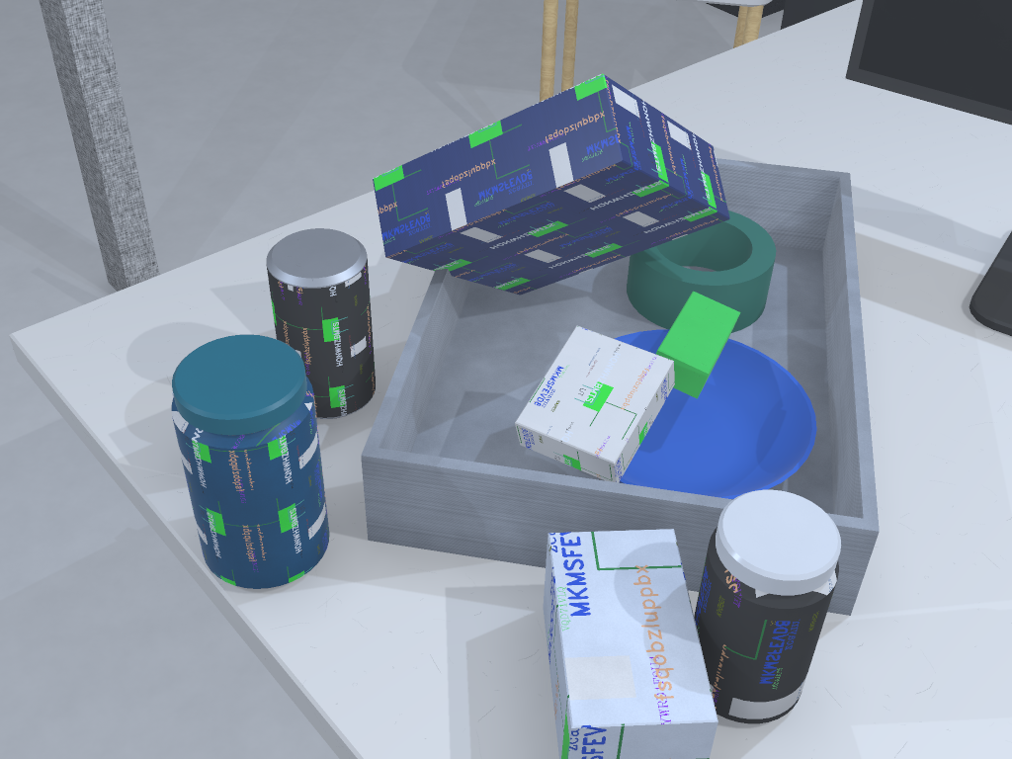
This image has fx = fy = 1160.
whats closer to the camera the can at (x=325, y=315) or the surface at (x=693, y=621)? surface at (x=693, y=621)
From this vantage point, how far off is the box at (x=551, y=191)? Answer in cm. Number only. 72.6
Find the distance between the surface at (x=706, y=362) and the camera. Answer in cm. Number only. 77.3
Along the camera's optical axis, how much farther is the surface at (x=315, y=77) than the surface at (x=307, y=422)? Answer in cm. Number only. 217.6
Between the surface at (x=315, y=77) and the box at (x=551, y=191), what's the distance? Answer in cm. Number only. 224.0
